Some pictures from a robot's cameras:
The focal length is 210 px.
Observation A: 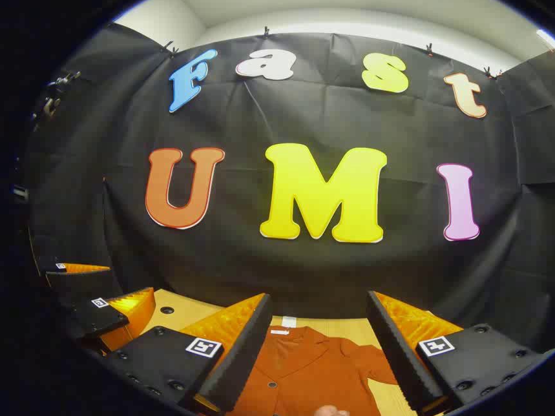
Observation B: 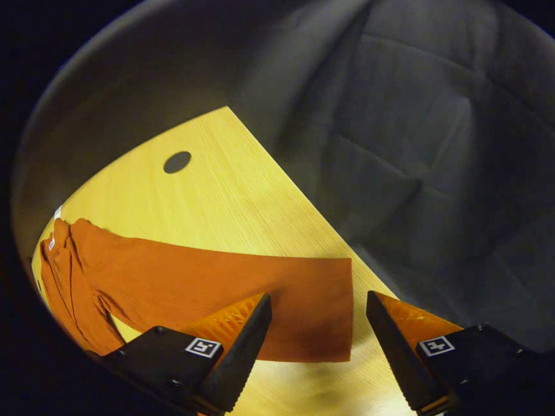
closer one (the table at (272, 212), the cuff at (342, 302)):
The cuff
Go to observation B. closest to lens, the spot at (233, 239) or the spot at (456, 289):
The spot at (233, 239)
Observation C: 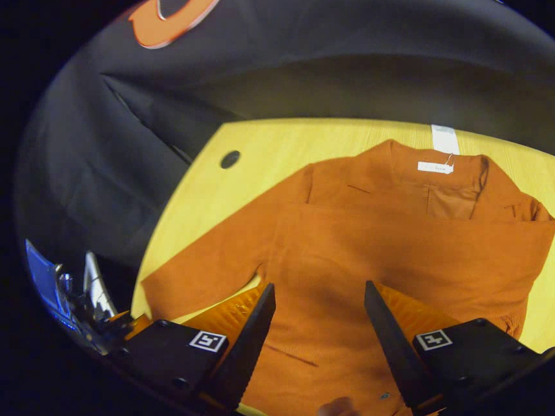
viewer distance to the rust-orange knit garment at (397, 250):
0.210 metres
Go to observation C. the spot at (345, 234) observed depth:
0.248 metres
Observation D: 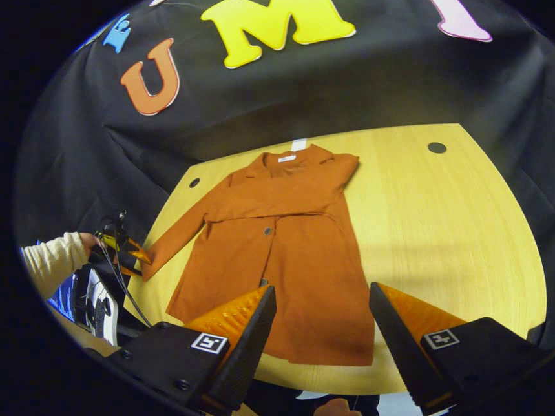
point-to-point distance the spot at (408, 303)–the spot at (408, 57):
0.569 metres
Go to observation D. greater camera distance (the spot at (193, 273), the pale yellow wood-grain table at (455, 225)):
The spot at (193, 273)
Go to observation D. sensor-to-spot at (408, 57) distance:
0.296 metres
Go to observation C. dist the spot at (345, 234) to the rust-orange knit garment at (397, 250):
0.069 metres
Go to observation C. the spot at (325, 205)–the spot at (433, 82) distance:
0.269 metres
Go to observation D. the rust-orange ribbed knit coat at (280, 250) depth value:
0.405 metres
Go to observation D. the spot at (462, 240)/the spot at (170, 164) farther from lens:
The spot at (170, 164)
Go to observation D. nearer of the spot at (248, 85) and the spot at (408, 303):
The spot at (408, 303)
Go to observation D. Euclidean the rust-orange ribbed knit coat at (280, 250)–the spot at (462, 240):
0.350 metres
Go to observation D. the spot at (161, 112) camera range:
0.584 metres
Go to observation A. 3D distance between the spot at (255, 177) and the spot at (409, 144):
0.512 metres
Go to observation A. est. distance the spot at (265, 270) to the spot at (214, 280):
0.197 metres
